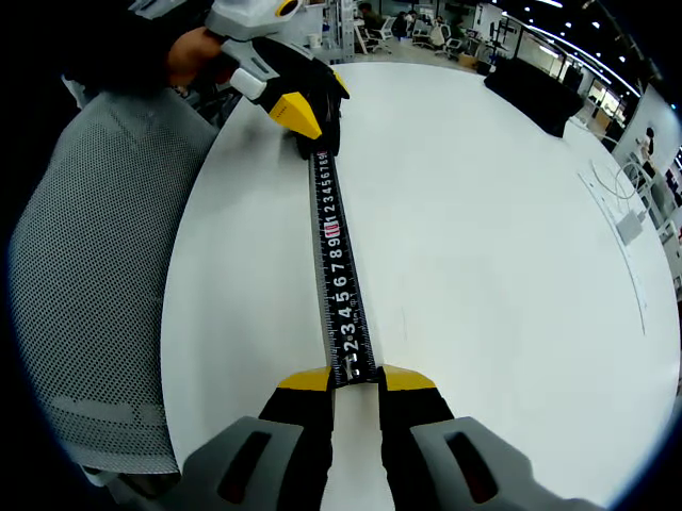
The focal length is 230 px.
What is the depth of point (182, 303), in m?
0.146
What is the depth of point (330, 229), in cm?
15.6
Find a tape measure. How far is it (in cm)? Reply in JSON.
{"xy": [342, 311], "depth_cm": 13.1}
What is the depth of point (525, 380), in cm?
10.7
